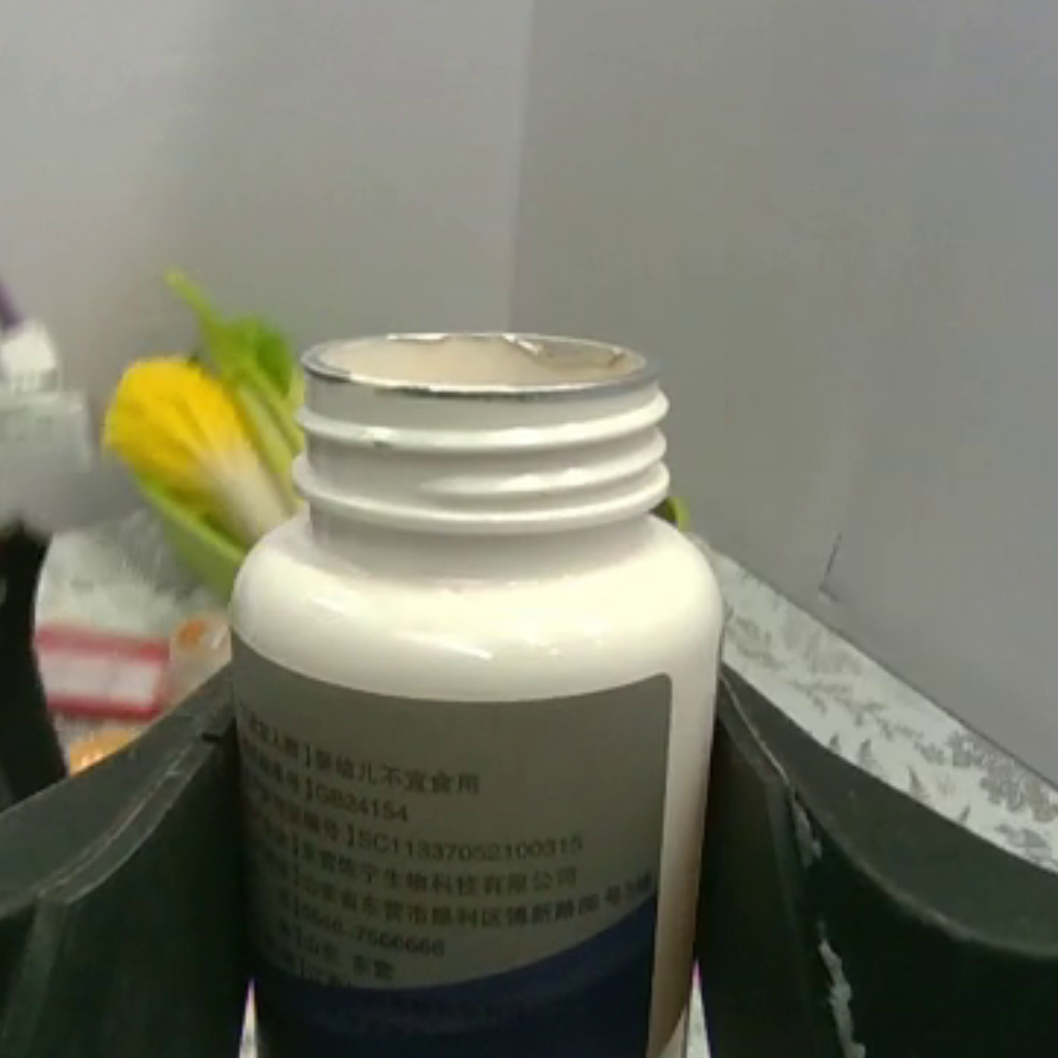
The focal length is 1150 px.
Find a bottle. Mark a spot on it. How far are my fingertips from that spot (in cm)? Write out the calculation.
Where the fingertips would meet: at (481, 681), depth ≈ 14.9 cm
Bottle: at (474, 638), depth ≈ 9.8 cm
Ahead = object depth - fingertip depth = 9.8 - 14.9 = -5.1 cm
Right of the fingertips ≈ 0.0 cm
Down from the fingertips ≈ -1.0 cm
Straight-line distance = √(ahead² + right² + down²) = √((-5.1)² + 0.0² + (-1.0)²) = 5.2 cm
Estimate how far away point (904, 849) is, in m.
0.09
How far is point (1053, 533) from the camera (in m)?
0.69
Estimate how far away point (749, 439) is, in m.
0.88
